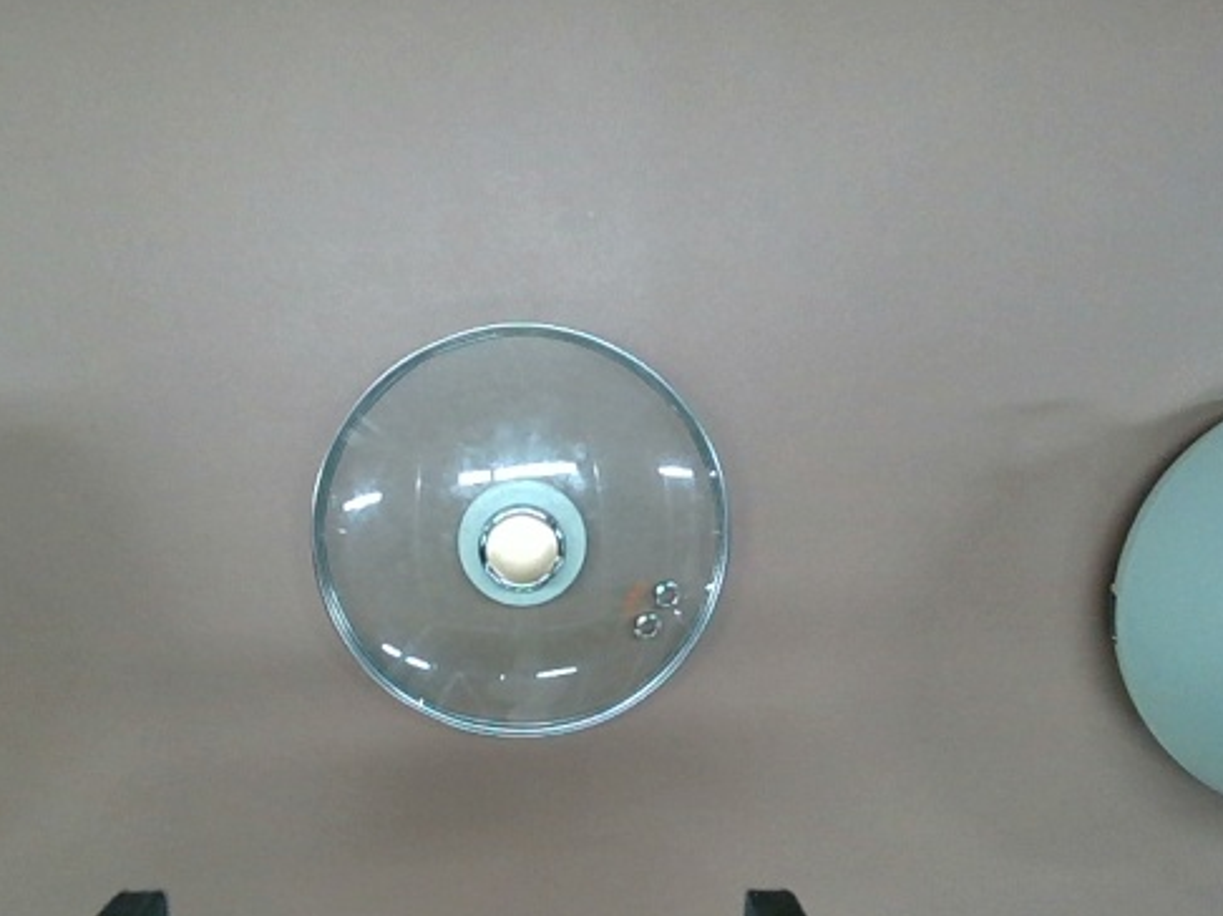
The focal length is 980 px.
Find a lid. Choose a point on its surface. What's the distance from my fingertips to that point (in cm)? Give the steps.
Where the fingertips would meet: pixel (460, 913), depth ≈ 16.4 cm
Lid: pixel (522, 497), depth ≈ 53.6 cm
Forward = object depth - fingertip depth = 53.6 - 16.4 = 37.2 cm
Right of the fingertips ≈ 1.1 cm
Down from the fingertips ≈ -8.8 cm
Distance = sqrt(forward^2 + right^2 + down^2) = sqrt(37.2^2 + 1.1^2 + (-8.8)^2) = 38.2 cm
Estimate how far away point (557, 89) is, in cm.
53.6
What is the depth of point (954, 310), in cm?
55.0
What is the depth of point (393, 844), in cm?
59.1
